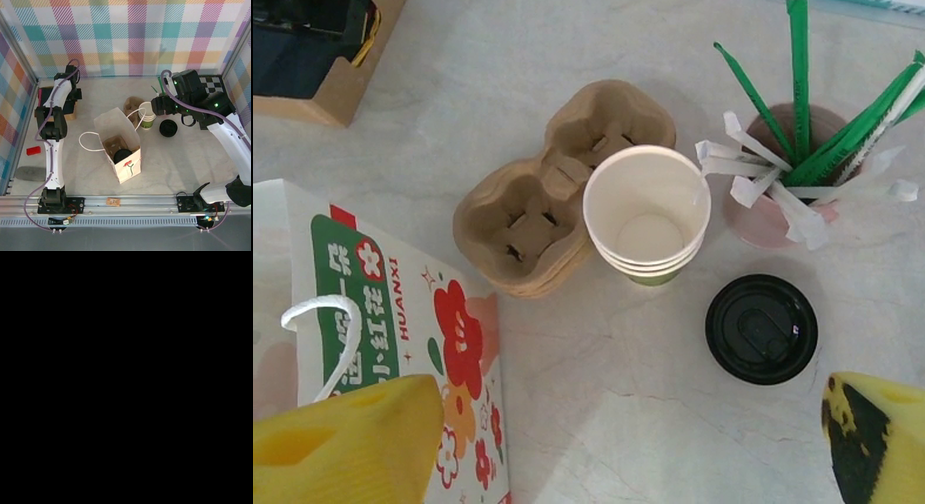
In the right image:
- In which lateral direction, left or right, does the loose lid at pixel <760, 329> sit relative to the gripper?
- right
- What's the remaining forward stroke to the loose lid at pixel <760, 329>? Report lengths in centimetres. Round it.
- ~25 centimetres
